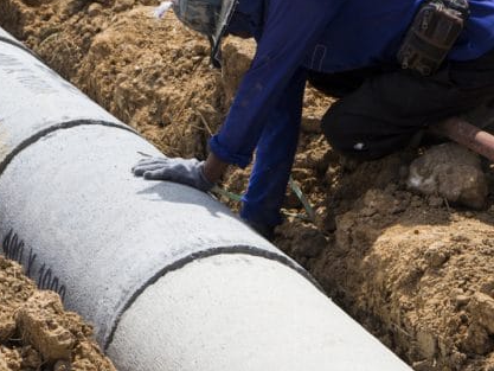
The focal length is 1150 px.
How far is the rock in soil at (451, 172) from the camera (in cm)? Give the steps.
Endpoints: (405, 181), (488, 181)
Physical size ≈ 33.3 cm
Size in the image = 488 − 405 = 83 px
Depth = focal length × physical size ÷ size in the image = 1150 × 33.3 ÷ 83 = 461.4 cm
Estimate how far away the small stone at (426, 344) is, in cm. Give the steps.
Endpoints: (422, 329), (431, 359)
Physical size ≈ 11.0 cm
Size in the image = √((431 − 422)² + (359 − 329)²) = 31 px
Depth = focal length × physical size ÷ size in the image = 1150 × 11.0 ÷ 31 = 408.1 cm
